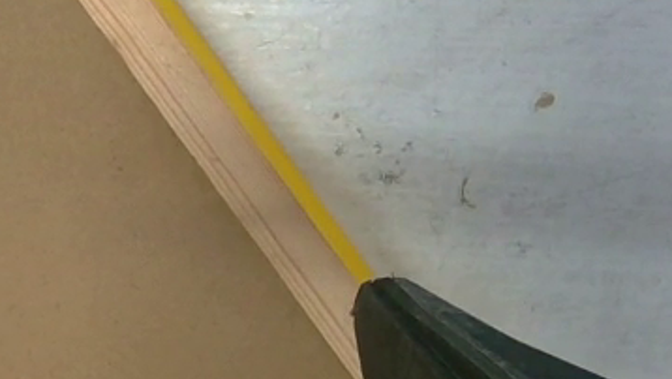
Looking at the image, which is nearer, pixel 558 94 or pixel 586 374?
pixel 586 374

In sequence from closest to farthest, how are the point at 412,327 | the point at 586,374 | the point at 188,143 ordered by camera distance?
the point at 586,374
the point at 412,327
the point at 188,143

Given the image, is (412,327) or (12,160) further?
(12,160)

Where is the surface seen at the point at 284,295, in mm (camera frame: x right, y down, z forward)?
(-14, 28, 219)

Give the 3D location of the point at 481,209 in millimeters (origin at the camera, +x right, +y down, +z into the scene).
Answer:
(35, 5, 220)

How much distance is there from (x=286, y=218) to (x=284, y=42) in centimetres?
4.6

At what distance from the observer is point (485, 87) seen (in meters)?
0.21

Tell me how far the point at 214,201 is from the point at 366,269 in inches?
1.73

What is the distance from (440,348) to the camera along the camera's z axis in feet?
0.37

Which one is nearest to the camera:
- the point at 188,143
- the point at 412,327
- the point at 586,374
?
the point at 586,374

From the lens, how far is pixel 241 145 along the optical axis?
0.681ft

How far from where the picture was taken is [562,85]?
0.21 m

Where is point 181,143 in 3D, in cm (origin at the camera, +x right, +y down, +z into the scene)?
(-4.1, -1.2, 21.1)

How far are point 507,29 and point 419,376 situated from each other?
0.11 metres

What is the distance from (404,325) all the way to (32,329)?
14.0 centimetres

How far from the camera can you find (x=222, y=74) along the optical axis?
21.2cm

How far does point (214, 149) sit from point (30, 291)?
71mm

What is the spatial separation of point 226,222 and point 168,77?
4.1 centimetres

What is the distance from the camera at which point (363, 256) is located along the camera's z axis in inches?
8.83

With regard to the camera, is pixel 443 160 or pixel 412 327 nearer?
pixel 412 327

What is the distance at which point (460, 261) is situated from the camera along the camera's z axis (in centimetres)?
22.3

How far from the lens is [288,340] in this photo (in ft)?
0.73

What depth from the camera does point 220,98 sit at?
206 millimetres
